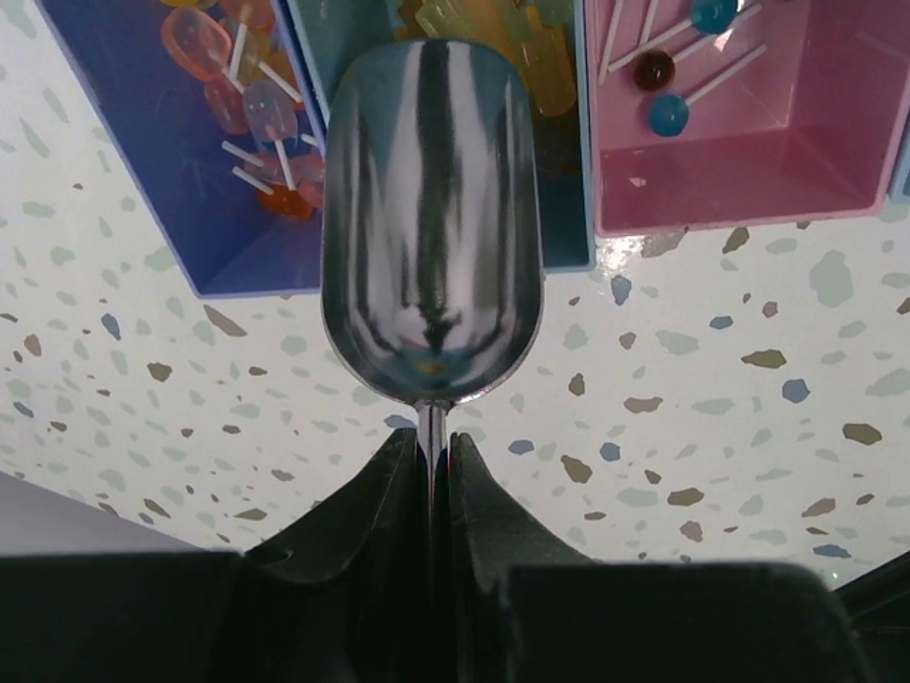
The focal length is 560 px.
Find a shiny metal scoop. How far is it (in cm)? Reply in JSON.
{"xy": [434, 281], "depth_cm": 11.7}
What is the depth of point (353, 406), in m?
0.334
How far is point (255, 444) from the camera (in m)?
0.376
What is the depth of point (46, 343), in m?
0.353
